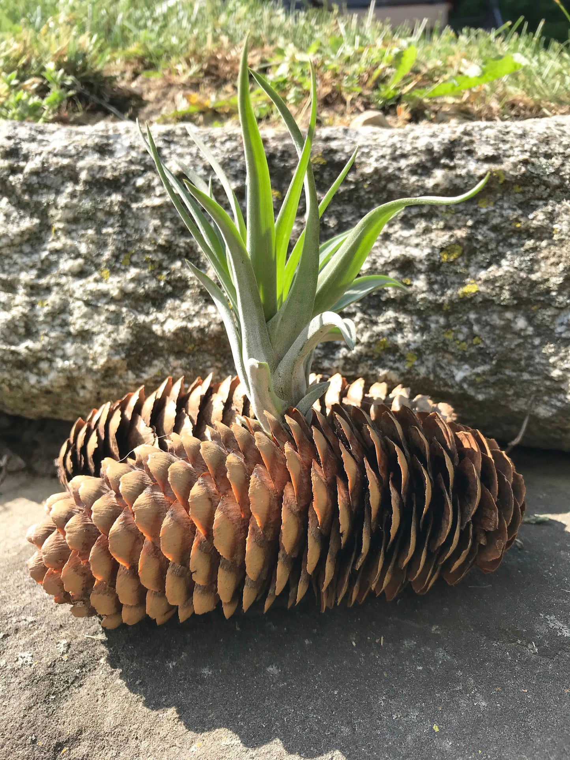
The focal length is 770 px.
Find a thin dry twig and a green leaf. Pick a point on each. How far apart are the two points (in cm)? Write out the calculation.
Thin dry twig: at (520, 431), depth ≈ 27.4 cm
Green leaf: at (309, 245), depth ≈ 19.7 cm
Difference across the image ≈ 9.4 cm
Depth difference = 27.4 - 19.7 = 7.7 cm
Straight-line distance = √(difference across the image² + depth difference²) = √(9.4² + 7.7²) = 12.2 cm
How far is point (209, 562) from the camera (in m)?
0.190
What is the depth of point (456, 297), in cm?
27.2
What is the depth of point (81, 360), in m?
0.286
